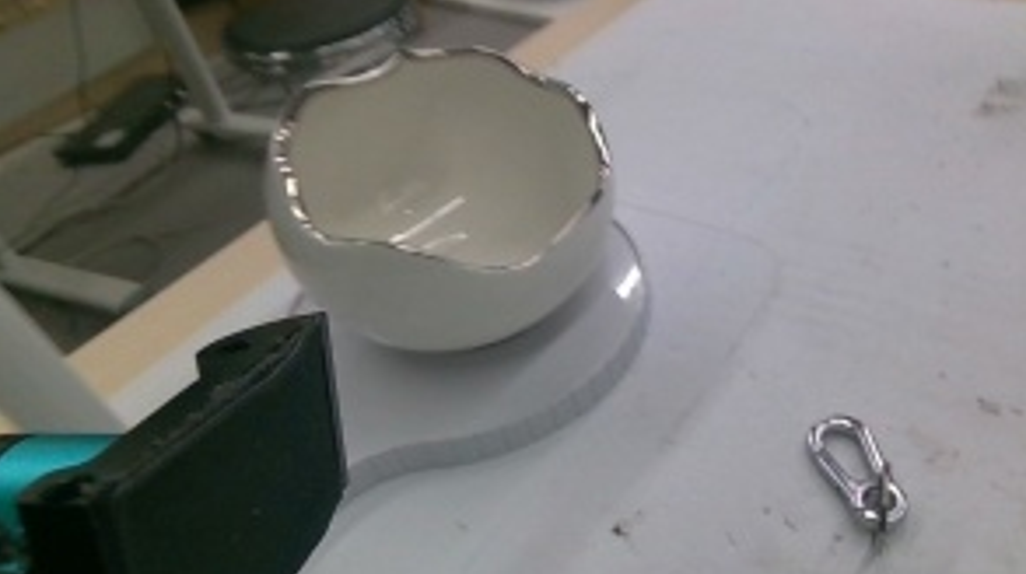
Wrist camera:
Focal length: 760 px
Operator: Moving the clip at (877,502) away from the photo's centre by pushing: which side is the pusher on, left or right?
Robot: left
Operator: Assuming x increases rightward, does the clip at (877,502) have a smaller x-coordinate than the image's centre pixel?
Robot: no
